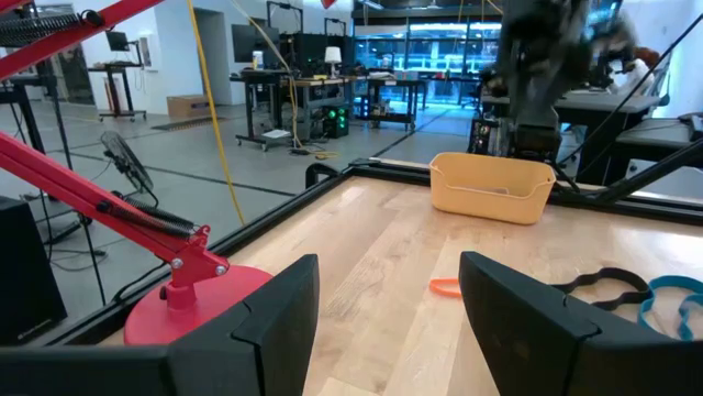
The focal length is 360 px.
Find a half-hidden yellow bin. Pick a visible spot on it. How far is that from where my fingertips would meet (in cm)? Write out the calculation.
Where the fingertips would meet: pixel (387, 264), depth ≈ 11.0 cm
Half-hidden yellow bin: pixel (497, 197), depth ≈ 57.8 cm
Forward = object depth - fingertip depth = 57.8 - 11.0 = 46.8 cm
Right of the fingertips ≈ 22.2 cm
Down from the fingertips ≈ -2.6 cm
Distance = √(forward² + right² + down²) = √(46.8² + 22.2² + (-2.6)²) = 51.9 cm
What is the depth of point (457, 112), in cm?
502.2
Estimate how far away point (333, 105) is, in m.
4.874
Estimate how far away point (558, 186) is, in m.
0.696
